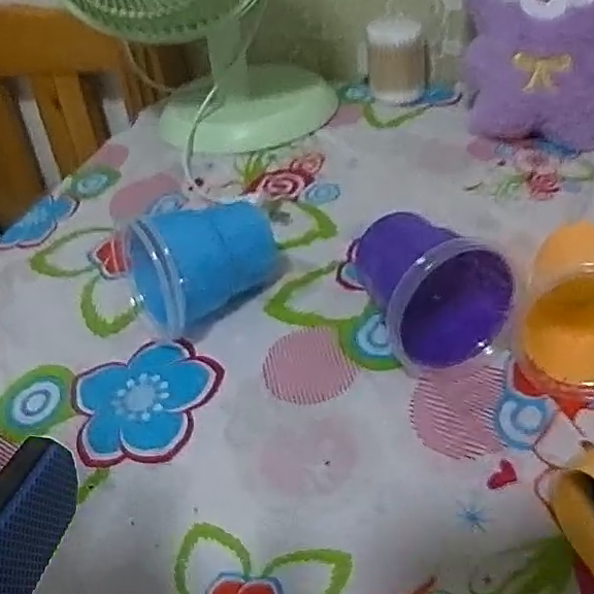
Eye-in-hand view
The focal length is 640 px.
> Is the width of the blue cup at x=203, y=269 smaller than 3 cm? Yes or no?
no
> Which direction, right or left, gets the blue cup at x=203, y=269 over to the orange cup at x=590, y=308?
right
